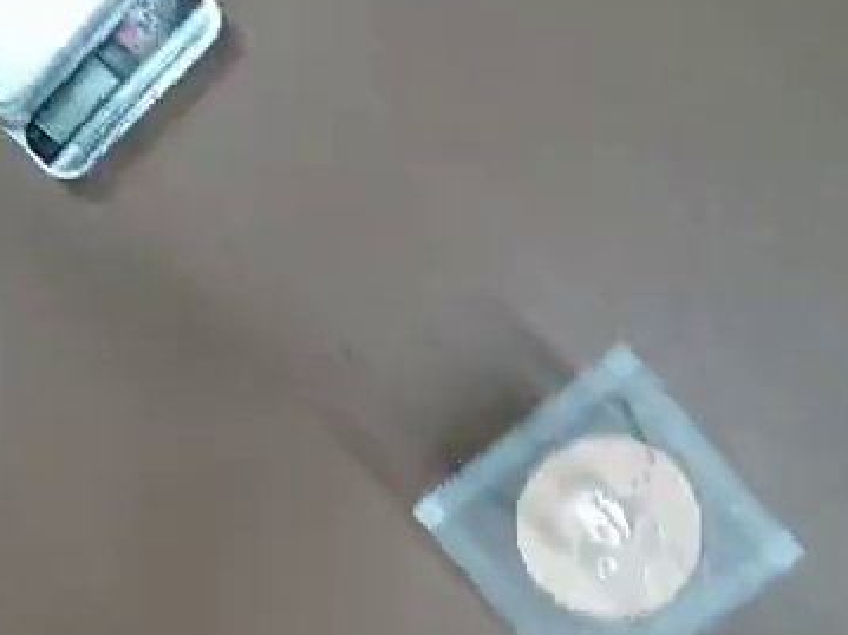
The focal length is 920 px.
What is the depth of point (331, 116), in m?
0.566
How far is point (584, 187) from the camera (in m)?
0.545
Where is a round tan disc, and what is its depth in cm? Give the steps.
Location: (608, 513)
Edges: (518, 528), (700, 528)
Size in the image = 700 - 518 = 182 px
Real size ≈ 8.2 cm
Distance from the camera = focal length · real size / size in the image = 920 · 8.2 / 182 = 41.5 cm
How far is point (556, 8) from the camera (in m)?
0.548
